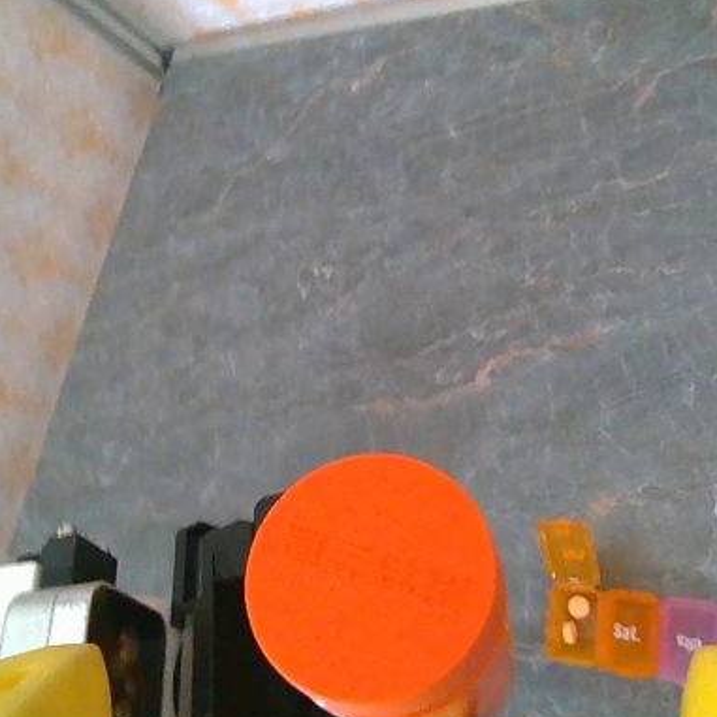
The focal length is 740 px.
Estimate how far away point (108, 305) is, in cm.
71.2
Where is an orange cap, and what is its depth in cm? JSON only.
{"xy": [373, 571], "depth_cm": 14.2}
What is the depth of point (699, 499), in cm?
38.3
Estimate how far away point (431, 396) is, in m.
0.487
